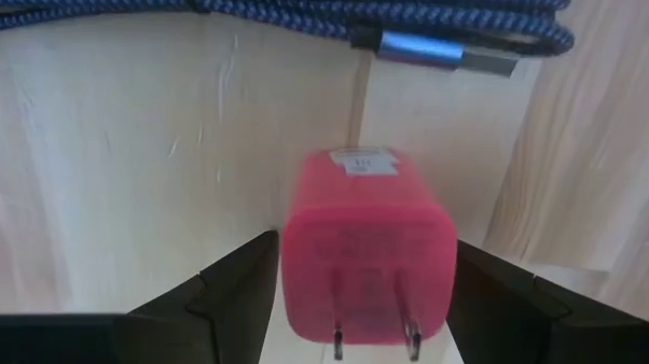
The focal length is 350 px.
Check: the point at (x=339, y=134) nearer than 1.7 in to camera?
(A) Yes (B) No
B
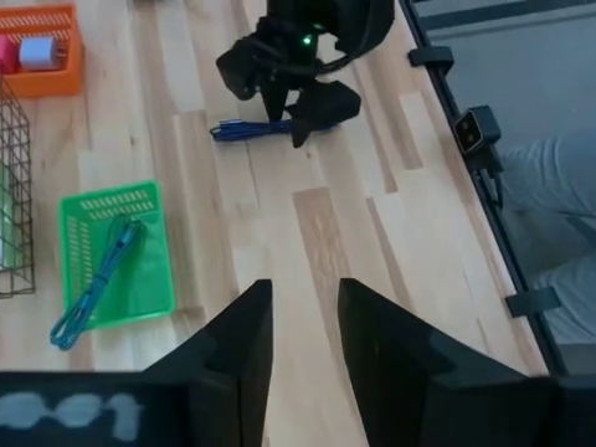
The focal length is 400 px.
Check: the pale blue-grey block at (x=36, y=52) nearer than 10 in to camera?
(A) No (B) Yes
A
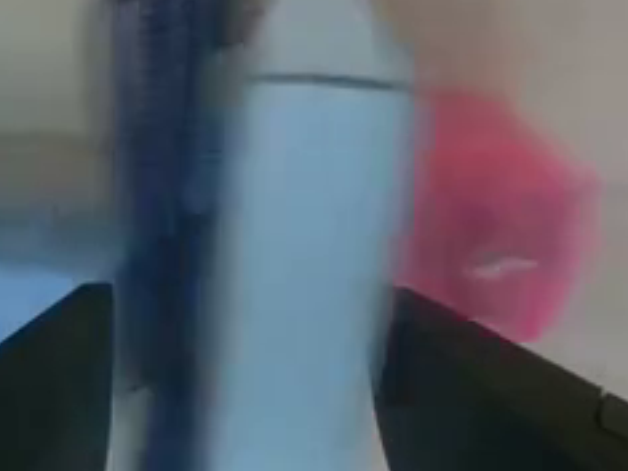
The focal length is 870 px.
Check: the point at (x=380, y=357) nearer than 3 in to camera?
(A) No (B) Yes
A
